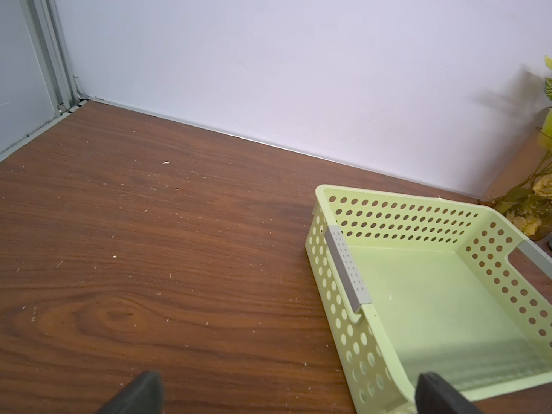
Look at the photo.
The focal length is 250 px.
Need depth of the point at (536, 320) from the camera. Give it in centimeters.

28.6 cm

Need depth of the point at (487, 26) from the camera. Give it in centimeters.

44.9 cm

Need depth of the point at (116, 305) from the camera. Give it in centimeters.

22.5 cm

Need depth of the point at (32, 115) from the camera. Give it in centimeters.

42.6 cm

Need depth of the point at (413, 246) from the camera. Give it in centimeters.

37.5 cm

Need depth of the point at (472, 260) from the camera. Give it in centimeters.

37.7 cm

